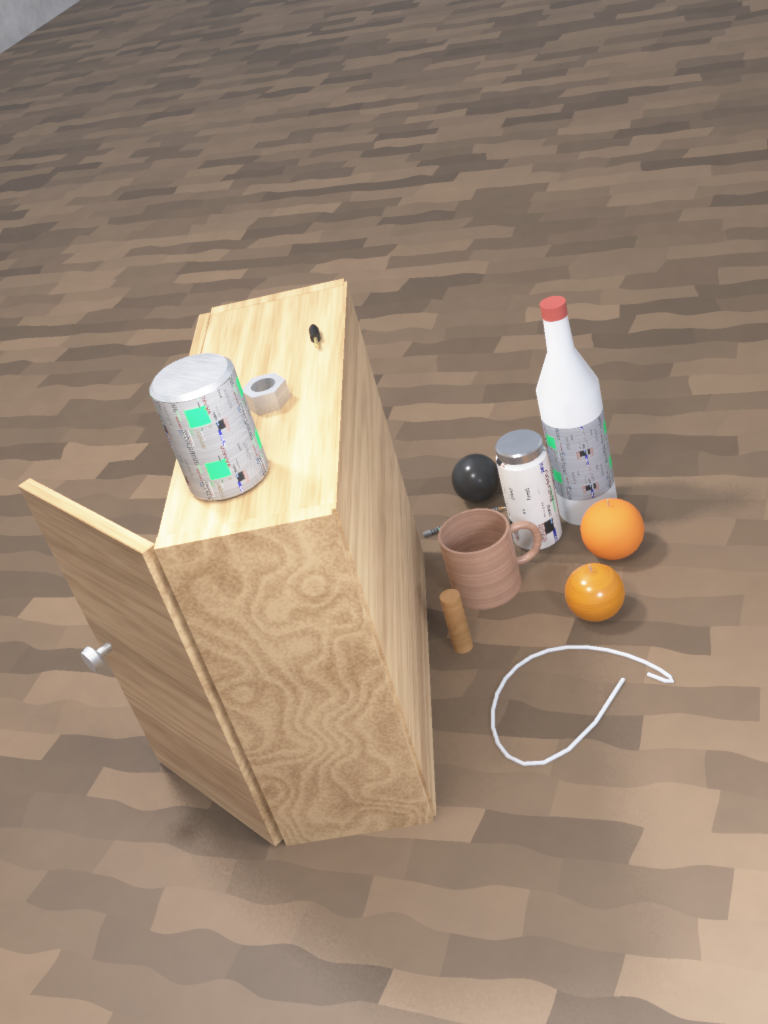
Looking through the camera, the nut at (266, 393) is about 1.16 m away.
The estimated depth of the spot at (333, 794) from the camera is 1.22 m.
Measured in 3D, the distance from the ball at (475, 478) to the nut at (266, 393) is 0.51 m.
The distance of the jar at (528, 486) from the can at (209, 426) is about 0.56 m.
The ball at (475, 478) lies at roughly 1.61 m from the camera.
